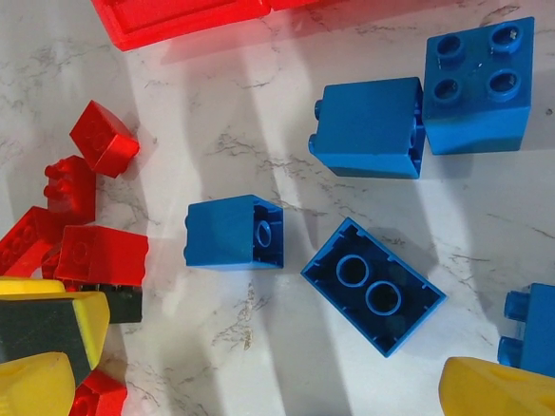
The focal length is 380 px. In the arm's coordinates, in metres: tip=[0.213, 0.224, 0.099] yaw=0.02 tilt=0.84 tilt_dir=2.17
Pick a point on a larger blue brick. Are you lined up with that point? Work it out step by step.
Larger blue brick: pixel (477, 85)
Spot straight below the gripper: (359, 352)
Error right in the image: about 0.057 m
Error up in the image: about 0.089 m
Image right, in the arm's axes = (cos(yaw), sin(yaw)) = (cos(0.02), sin(0.02)) = (1.000, 0.020)
Image up, in the arm's axes = (-sin(yaw), cos(yaw)) = (-0.020, 1.000)
Move = error right * image right + error up * image up = 0.057 * (1.000, 0.020) + 0.089 * (-0.020, 1.000) = (0.055, 0.090) m
Target = tip + move = (0.213, 0.224) + (0.055, 0.090) = (0.268, 0.314) m
Distance to move = sqrt(0.055^2 + 0.090^2) = 0.105 m
Lined up (within 0.02 m)? 0.105 >= 0.02, so no
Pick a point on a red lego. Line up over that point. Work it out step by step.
Red lego: pixel (107, 146)
Spot straight below the gripper: (359, 352)
Error right in the image: about -0.151 m
Error up in the image: about 0.125 m
Image right, in the arm's axes = (cos(yaw), sin(yaw)) = (cos(0.02), sin(0.02)) = (1.000, 0.020)
Image up, in the arm's axes = (-sin(yaw), cos(yaw)) = (-0.020, 1.000)
Move = error right * image right + error up * image up = -0.151 * (1.000, 0.020) + 0.125 * (-0.020, 1.000) = (-0.153, 0.122) m
Target = tip + move = (0.213, 0.224) + (-0.153, 0.122) = (0.060, 0.346) m
Distance to move = sqrt((-0.153)^2 + 0.122^2) = 0.196 m
Lined up before moving (within 0.02 m)? 0.196 >= 0.02, so no
